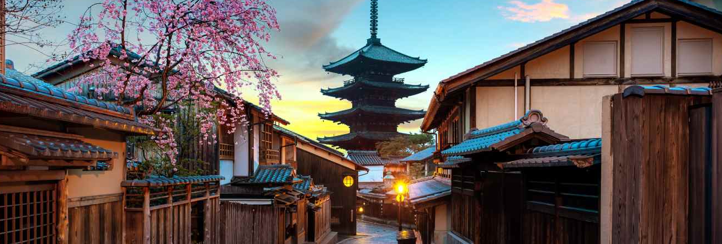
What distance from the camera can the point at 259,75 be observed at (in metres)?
11.6

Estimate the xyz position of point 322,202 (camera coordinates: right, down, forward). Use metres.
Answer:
(-2.04, 4.28, 26.73)

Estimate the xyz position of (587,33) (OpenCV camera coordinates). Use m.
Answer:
(5.45, -2.12, 11.87)

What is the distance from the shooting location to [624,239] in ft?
16.1

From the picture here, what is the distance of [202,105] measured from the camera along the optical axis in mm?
14430

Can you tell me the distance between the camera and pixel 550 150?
7425mm

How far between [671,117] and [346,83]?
45.9 meters

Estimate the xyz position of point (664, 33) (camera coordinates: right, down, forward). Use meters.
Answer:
(7.37, -2.14, 11.92)

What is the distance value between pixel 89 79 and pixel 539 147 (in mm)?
10593

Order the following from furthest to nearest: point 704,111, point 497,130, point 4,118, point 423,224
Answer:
1. point 423,224
2. point 497,130
3. point 4,118
4. point 704,111

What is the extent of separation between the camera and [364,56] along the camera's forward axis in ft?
155

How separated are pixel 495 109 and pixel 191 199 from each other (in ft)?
24.8

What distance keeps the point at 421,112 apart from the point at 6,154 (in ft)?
149

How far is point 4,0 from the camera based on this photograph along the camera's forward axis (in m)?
6.62

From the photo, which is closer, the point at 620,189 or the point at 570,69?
the point at 620,189

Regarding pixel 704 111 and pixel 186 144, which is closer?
pixel 704 111

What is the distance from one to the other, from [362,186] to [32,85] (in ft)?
130

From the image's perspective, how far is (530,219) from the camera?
26.5 ft

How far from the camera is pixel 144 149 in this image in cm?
1285

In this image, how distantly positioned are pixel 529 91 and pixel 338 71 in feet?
132

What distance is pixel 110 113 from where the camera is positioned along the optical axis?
7.57 m

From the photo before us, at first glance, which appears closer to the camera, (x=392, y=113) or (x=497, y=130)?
(x=497, y=130)

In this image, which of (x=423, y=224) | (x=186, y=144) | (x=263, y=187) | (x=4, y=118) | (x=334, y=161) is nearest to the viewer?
(x=4, y=118)
